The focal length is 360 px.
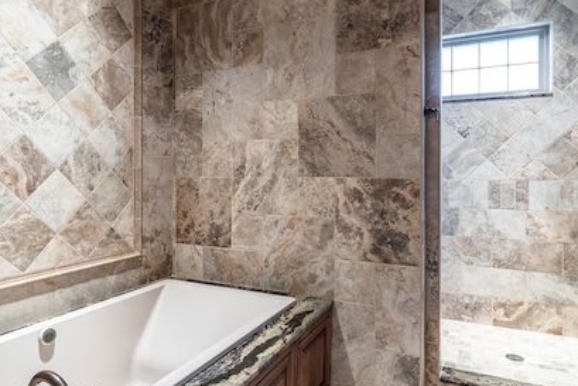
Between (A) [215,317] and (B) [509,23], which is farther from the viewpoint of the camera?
(B) [509,23]

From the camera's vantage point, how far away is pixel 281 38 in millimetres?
2172

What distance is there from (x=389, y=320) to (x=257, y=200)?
1023 millimetres

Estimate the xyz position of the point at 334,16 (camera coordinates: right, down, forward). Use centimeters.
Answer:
(26, -102, 203)

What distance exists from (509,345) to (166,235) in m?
2.55

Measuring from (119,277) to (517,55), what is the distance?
11.1 ft

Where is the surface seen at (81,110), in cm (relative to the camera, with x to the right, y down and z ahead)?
(-111, -44, 195)

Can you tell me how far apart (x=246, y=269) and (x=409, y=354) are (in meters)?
1.05

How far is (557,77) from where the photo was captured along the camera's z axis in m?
2.71

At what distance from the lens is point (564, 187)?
2.73 meters

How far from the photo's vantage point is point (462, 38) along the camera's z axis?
307cm

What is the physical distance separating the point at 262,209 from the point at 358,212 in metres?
0.61

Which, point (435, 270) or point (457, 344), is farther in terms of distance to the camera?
point (457, 344)

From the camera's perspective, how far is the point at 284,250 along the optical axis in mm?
2235

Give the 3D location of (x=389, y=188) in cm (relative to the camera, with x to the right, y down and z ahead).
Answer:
(54, -3, 195)

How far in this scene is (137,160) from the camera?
2287 mm

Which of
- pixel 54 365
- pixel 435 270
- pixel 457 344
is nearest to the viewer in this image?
pixel 54 365

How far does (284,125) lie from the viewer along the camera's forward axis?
219 centimetres

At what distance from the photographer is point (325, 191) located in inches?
82.9

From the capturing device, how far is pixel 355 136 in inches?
79.5

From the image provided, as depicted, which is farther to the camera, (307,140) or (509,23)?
(509,23)

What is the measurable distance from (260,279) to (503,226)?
2.03 metres

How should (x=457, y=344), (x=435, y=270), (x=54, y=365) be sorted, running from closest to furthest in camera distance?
1. (x=54, y=365)
2. (x=435, y=270)
3. (x=457, y=344)
